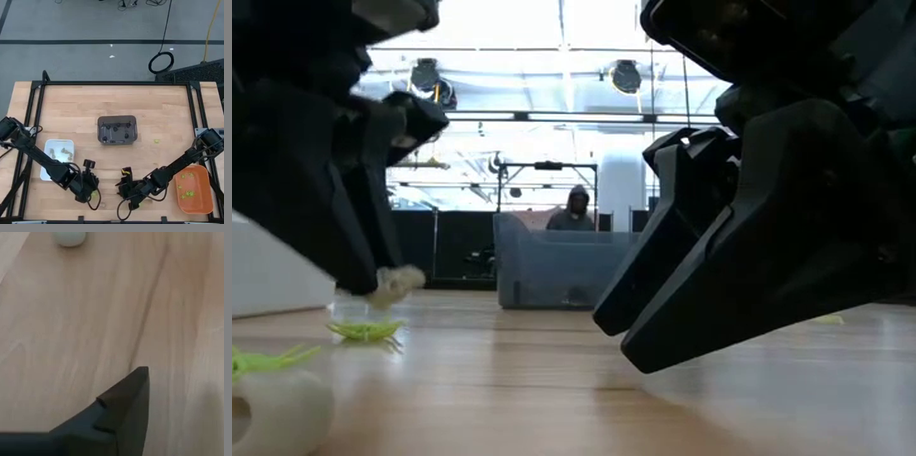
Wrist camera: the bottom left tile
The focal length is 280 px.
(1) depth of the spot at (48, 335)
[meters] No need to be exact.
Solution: 0.13
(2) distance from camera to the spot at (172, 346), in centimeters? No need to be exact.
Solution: 13
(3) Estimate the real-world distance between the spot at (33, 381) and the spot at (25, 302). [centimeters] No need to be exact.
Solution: 4
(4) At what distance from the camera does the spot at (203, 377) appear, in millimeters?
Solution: 121
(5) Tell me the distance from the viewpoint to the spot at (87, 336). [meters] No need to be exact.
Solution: 0.13
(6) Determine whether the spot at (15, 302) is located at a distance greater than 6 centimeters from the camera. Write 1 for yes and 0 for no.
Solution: 1
